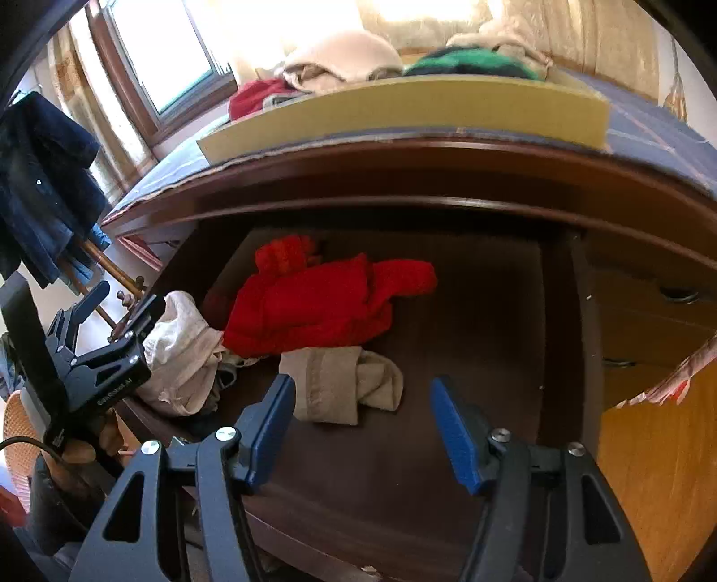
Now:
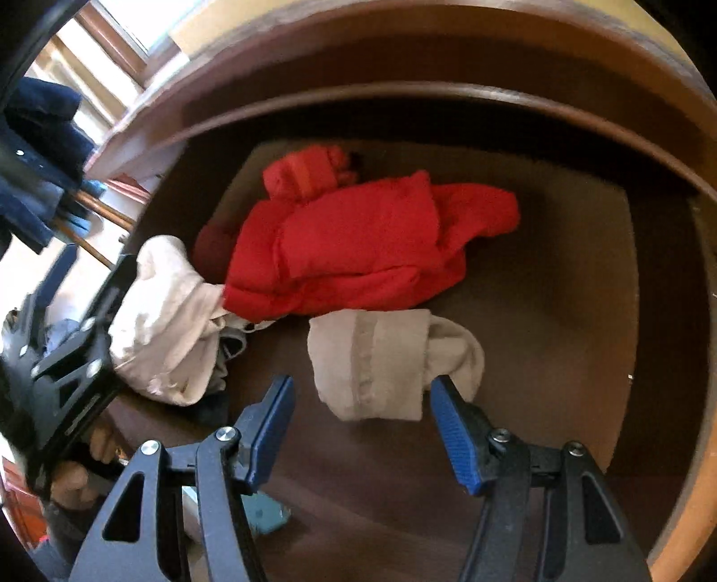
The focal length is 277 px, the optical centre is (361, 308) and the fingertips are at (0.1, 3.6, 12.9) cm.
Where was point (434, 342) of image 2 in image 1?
[361, 366]
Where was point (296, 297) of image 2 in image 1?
[274, 341]
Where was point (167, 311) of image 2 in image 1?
[182, 342]
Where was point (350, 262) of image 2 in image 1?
[309, 315]
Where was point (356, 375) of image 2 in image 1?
[309, 386]
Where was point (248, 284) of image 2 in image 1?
[241, 329]
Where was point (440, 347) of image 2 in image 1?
[365, 370]
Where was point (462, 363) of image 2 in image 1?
[385, 381]
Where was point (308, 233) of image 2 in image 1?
[284, 296]
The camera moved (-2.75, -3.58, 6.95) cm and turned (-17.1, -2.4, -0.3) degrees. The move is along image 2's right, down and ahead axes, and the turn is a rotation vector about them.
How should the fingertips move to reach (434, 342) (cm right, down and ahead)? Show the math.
In image 1: (361, 366)
Lens distortion: small
With the camera's turn undone = (361, 366) rotated by (17.1, 2.4, 0.3) degrees = (373, 282)
Parallax in x = 373 − 434 = -61 px
Pixels from centre = 373 − 361 = 12 px
Depth = (focal length × move right − pixels from centre × move ahead) / parallax = (277 × (-2.75) − 12 × 6.95) / (-61) = (-761.75 − 83.4) / (-61) = -845.15 / (-61) = 13.9 cm
Right of the camera ≈ 3.8 cm
Down from the camera ≈ 1.8 cm
From the fingertips = (right, down, depth) − fingertips = (3.8, 1.8, 13.9) − (0.1, 3.6, 12.9) = (3.7, -1.8, 1.0) cm
Would closing now pinch that exact spot? maybe
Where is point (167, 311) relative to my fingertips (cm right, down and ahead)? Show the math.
In image 1: (182, 342)
Lens distortion: too large to triangulate
Estimated depth ≈ 14.2 cm
Right of the camera ≈ -12.2 cm
Down from the camera ≈ 0.2 cm
From the fingertips = (right, down, depth) − fingertips = (-12.2, 0.2, 14.2) − (0.1, 3.6, 12.9) = (-12.3, -3.4, 1.3) cm
Would closing now pinch that exact spot? no
